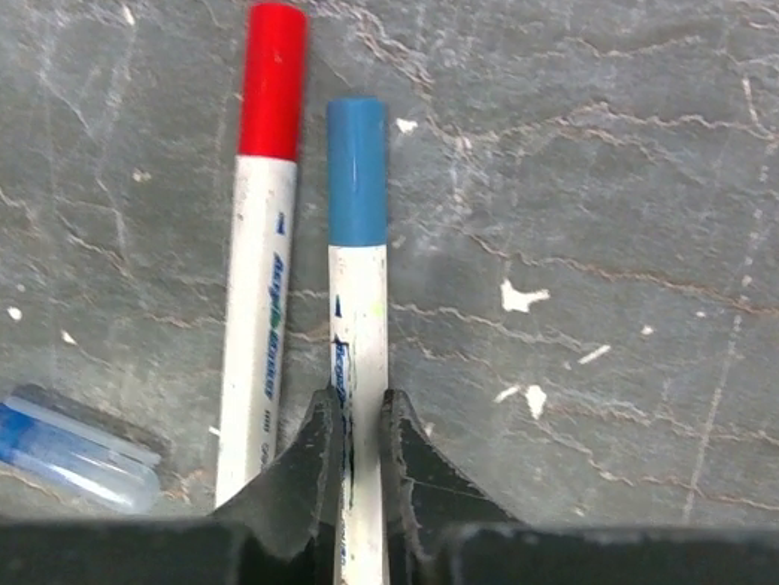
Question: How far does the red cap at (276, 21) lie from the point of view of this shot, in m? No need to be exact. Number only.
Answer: 0.13

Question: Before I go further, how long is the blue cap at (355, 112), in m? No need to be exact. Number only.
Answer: 0.03

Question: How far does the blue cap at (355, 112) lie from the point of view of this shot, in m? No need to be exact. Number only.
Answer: 0.13

